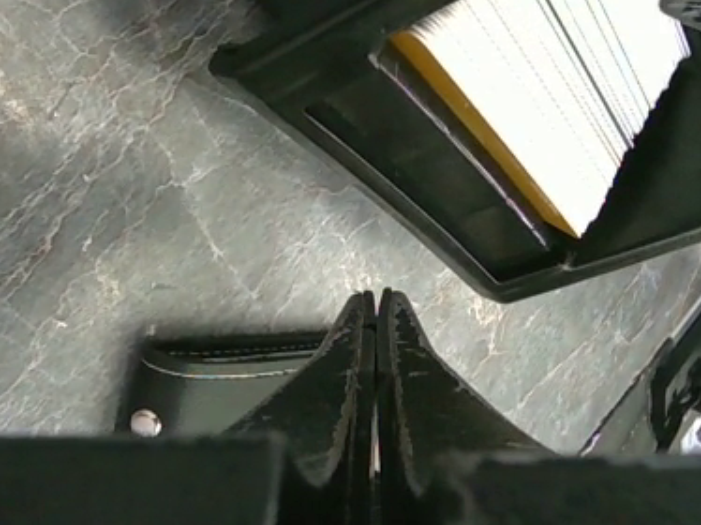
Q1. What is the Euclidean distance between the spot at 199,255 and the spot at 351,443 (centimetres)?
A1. 10.4

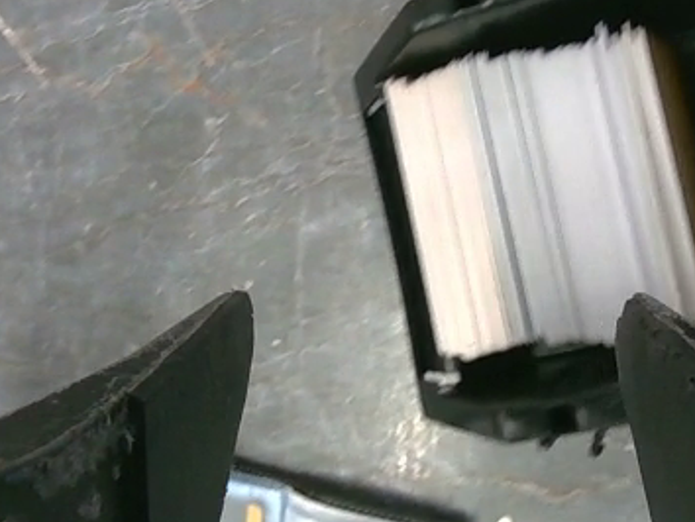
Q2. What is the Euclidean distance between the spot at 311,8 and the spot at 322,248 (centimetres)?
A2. 9.5

